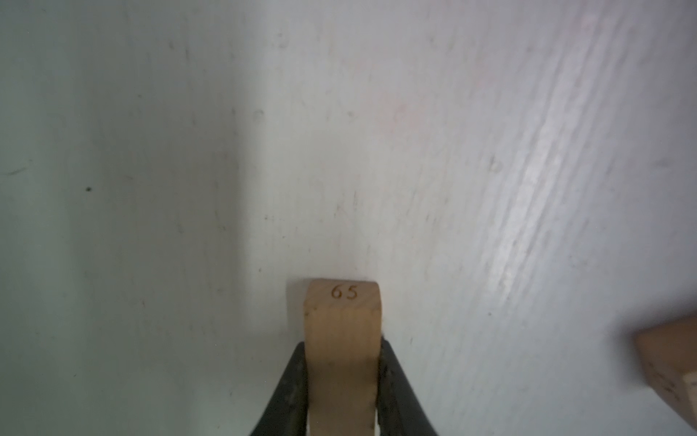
Estimate the sideways and vertical offset of the block at pixel [342, 307] from the gripper's line of sight. (in cm) left 0.1 cm, up 3.1 cm
What's the camera depth reading for the block at pixel [342, 307], in cm? 7.4 cm
